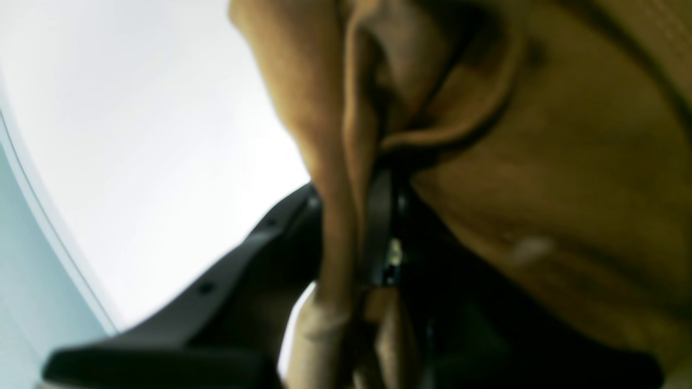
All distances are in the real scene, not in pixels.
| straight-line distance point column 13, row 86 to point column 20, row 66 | 31 mm |
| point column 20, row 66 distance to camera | 255 mm |
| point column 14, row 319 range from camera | 395 mm |
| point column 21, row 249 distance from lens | 405 mm |
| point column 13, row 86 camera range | 270 mm |
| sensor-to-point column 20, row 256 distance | 405 mm |
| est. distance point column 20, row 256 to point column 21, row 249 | 10 mm |
